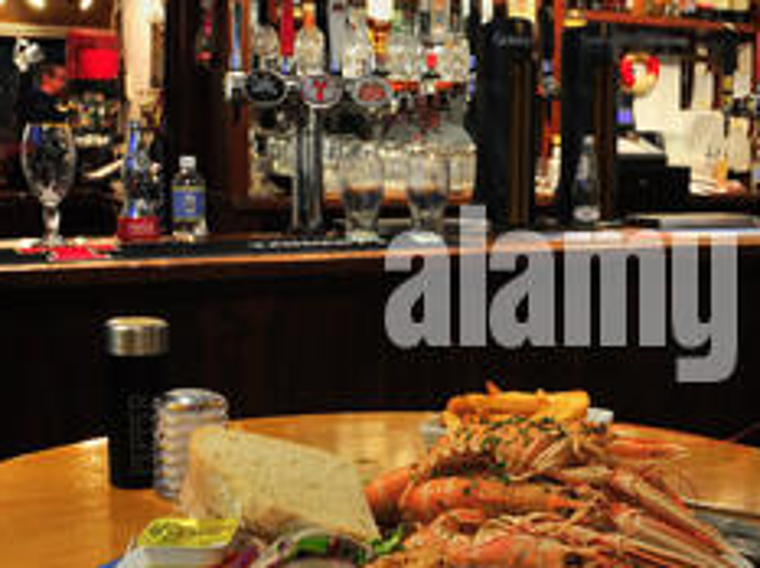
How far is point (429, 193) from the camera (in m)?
2.980
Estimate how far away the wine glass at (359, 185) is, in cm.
300.4
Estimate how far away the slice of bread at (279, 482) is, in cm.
100.2
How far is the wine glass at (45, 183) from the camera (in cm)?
260.7
